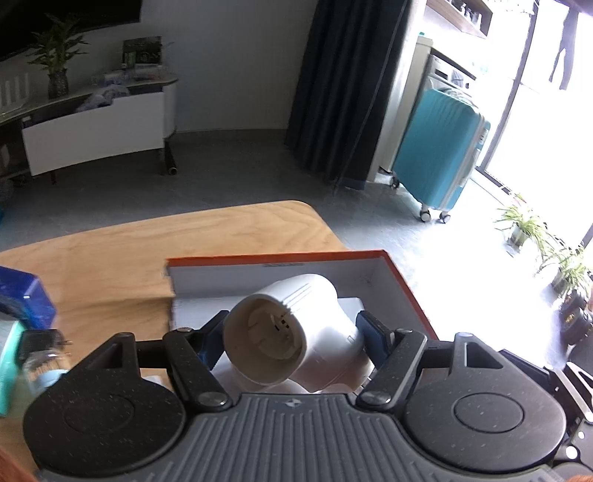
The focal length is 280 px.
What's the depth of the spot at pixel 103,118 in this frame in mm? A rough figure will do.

~738 mm

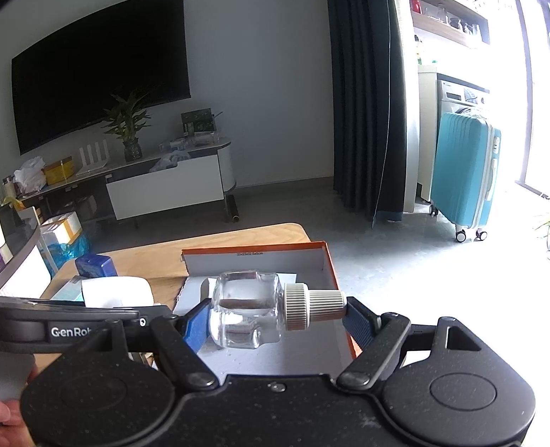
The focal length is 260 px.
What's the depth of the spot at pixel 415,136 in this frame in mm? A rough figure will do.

~1187 mm

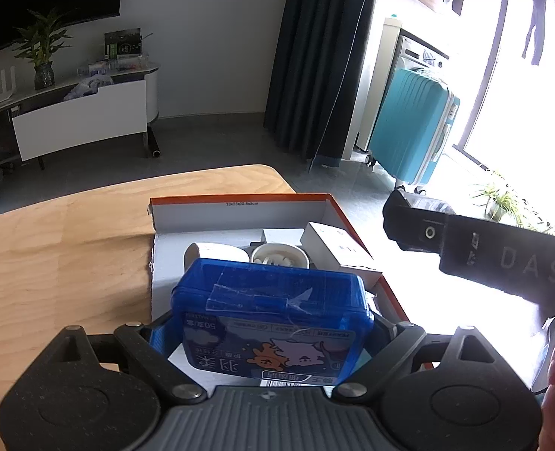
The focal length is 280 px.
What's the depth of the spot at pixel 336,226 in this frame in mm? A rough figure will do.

~352 mm

